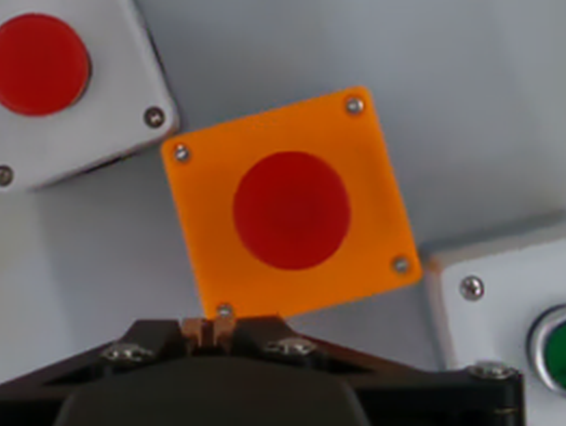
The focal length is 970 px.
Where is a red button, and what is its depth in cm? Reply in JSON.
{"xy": [37, 63], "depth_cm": 32.5}
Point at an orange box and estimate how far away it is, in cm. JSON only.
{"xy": [281, 176], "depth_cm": 32.8}
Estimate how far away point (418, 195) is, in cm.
41.0
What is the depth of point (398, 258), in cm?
34.5
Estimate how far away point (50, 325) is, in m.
0.417
